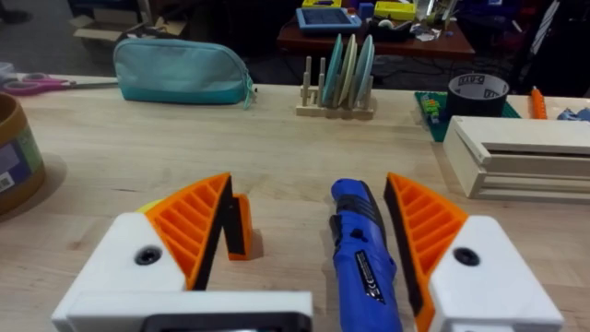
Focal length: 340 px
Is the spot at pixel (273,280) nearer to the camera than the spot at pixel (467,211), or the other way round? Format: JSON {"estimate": "spot at pixel (273,280)"}
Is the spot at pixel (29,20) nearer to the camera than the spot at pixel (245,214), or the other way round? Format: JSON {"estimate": "spot at pixel (245,214)"}
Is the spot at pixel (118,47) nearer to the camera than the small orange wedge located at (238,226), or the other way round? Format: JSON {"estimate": "small orange wedge located at (238,226)"}
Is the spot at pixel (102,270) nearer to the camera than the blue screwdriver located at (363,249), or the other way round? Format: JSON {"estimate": "spot at pixel (102,270)"}
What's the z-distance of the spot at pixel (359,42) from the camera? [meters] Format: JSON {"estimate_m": 1.177}
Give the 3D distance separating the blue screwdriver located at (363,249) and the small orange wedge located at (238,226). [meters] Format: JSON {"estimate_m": 0.115}
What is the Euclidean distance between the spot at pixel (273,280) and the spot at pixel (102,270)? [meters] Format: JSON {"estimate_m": 0.224}
